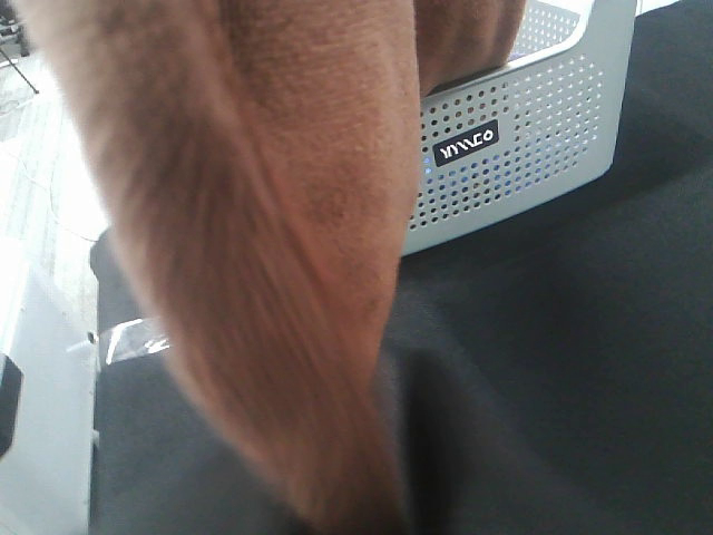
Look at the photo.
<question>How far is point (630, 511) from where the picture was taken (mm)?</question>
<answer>~290 mm.</answer>
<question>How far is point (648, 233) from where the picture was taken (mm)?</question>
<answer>~436 mm.</answer>
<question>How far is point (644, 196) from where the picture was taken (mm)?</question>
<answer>~469 mm.</answer>
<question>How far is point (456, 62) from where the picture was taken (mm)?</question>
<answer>~325 mm.</answer>
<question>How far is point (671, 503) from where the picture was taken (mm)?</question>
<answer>~288 mm.</answer>
